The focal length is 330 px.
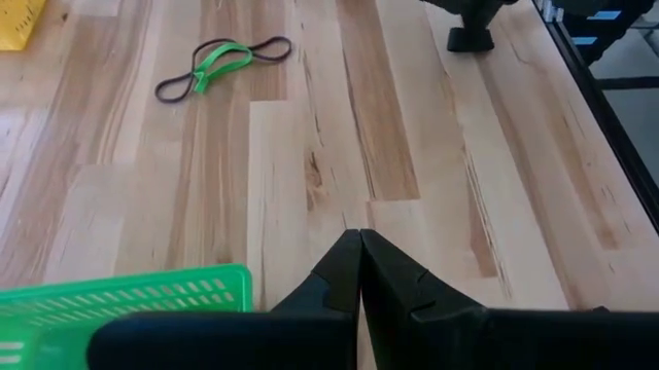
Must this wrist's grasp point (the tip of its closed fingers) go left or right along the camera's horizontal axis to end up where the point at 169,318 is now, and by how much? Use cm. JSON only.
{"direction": "left", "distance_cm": 2.7}

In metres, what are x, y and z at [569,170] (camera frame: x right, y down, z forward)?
(0.201, -0.015, 0.279)

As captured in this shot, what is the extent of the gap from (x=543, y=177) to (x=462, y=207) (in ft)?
0.259

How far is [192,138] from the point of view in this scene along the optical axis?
27.1 cm

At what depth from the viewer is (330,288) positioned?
66 mm

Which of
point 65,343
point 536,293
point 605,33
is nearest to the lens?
point 65,343

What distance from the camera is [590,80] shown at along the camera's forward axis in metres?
0.325

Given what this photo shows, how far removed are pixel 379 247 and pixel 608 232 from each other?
262mm

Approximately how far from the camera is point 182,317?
1.37 inches

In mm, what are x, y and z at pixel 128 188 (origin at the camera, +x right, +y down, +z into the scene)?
(-152, 0, 248)

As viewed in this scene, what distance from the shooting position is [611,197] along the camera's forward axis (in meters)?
0.269

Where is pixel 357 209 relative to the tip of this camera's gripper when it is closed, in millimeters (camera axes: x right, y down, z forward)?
(10, -3, 143)

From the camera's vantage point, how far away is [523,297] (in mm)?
230

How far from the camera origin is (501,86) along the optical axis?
0.316m

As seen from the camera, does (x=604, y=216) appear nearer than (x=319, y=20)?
Yes

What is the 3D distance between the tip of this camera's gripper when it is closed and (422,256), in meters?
0.144

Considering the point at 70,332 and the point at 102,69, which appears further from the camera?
the point at 102,69

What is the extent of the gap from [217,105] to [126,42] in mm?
119

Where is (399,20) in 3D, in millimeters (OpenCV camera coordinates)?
(71, -177, 348)

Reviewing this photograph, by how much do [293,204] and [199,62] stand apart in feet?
0.551

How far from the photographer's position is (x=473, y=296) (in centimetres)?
22.9

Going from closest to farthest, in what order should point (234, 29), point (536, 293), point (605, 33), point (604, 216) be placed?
point (536, 293) → point (604, 216) → point (234, 29) → point (605, 33)

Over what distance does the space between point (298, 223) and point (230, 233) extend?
1.92 inches

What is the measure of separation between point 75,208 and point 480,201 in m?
0.303

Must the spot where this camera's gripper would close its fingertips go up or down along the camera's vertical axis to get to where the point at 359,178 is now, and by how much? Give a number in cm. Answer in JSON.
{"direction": "up", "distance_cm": 2.7}

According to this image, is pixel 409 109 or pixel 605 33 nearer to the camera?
pixel 409 109

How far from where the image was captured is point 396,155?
0.902 ft
